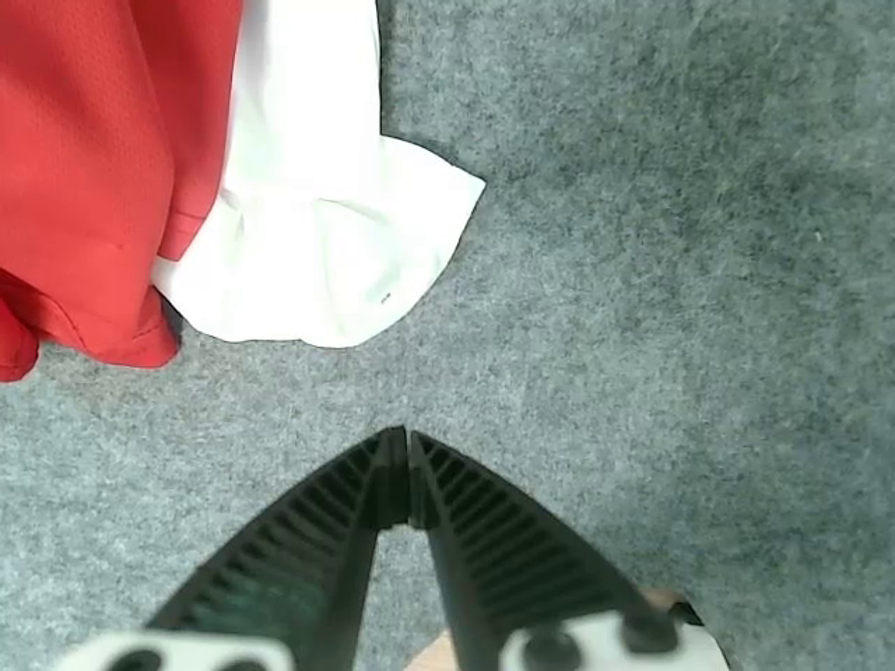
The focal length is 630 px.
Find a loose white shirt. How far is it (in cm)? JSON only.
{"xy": [315, 210], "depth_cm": 20.1}
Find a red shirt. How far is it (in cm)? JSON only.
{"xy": [98, 155], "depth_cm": 15.2}
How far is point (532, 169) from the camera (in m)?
0.211
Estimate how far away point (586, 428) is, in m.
0.230
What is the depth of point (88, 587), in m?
0.259
